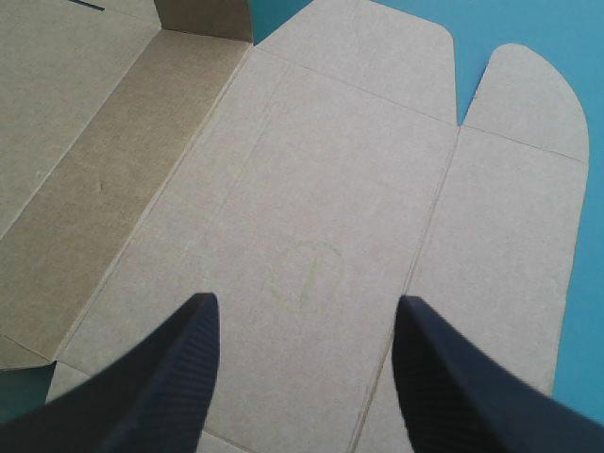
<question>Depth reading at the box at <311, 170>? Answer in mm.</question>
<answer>around 360 mm</answer>
